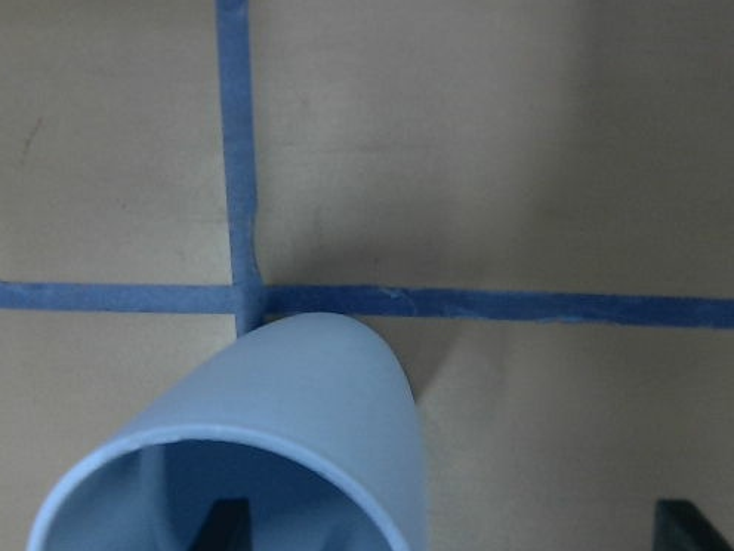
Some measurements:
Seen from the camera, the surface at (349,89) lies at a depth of 20.9 cm.
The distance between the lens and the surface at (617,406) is 22.3 cm.
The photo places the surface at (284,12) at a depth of 20.5 cm.
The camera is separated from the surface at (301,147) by 21.5 cm.
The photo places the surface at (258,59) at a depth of 21.0 cm.
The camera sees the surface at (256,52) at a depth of 20.9 cm.
